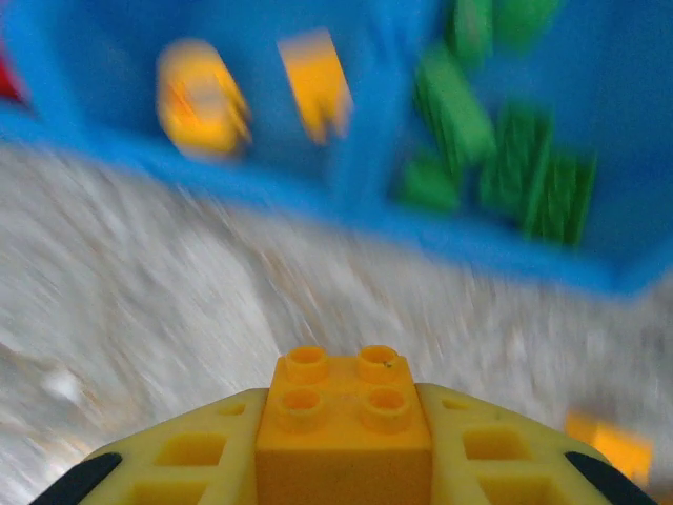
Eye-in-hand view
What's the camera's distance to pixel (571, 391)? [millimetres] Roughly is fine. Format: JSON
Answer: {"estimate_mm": 257}
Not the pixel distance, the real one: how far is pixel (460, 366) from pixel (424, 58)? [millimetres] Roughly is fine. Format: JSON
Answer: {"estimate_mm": 191}
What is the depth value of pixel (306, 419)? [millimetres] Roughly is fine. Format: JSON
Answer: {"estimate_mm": 71}
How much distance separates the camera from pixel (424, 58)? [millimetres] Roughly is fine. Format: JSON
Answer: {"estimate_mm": 246}
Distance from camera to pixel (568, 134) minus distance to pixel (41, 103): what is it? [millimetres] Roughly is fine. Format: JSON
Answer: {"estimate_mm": 77}
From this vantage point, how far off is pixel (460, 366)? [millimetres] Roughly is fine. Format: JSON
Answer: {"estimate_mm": 259}
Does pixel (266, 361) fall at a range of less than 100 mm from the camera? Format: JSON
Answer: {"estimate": false}
